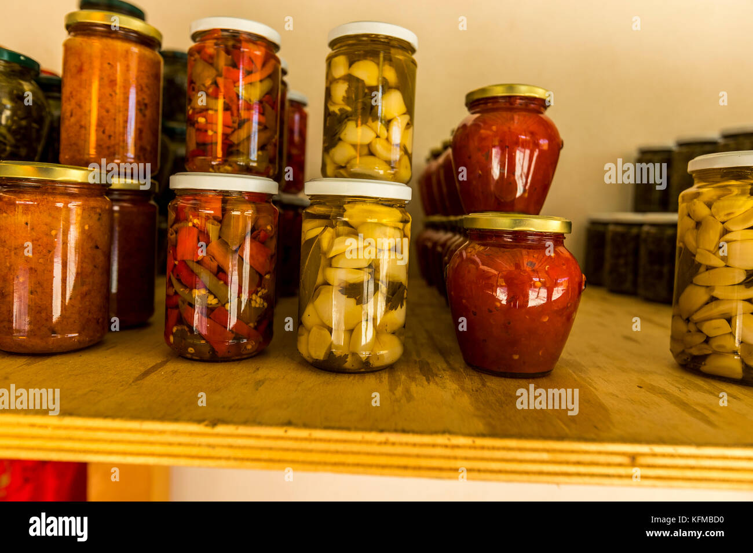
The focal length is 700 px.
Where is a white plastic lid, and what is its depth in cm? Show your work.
Position in the image: (223, 183)
Edge pixels: (170, 180), (277, 185)
Size in the image = sqrt((277 - 170)^2 + (185 - 180)^2) = 107 px
True size ≈ 8.4 cm
Depth = focal length * true size / size in the image = 700 * 8.4 / 107 = 55.0 cm
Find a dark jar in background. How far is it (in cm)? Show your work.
Position in the image: (132, 252)
Edge pixels: (132, 181), (132, 325)
Size in the image = 325 - 181 = 144 px
True size ≈ 13.6 cm
Depth = focal length * true size / size in the image = 700 * 13.6 / 144 = 66.1 cm
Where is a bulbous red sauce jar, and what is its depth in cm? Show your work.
Position in the image: (514, 292)
Edge pixels: (511, 375), (516, 214)
Size in the image = sqrt((516 - 511)^2 + (375 - 214)^2) = 161 px
True size ≈ 12.6 cm
Depth = focal length * true size / size in the image = 700 * 12.6 / 161 = 54.8 cm
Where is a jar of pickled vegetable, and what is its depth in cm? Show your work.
Position in the image: (354, 275)
Edge pixels: (348, 371), (358, 180)
Size in the image = sqrt((358 - 348)^2 + (371 - 180)^2) = 191 px
True size ≈ 15.1 cm
Depth = focal length * true size / size in the image = 700 * 15.1 / 191 = 55.3 cm
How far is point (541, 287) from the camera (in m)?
0.532
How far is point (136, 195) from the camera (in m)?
0.657
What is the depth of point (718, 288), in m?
0.551
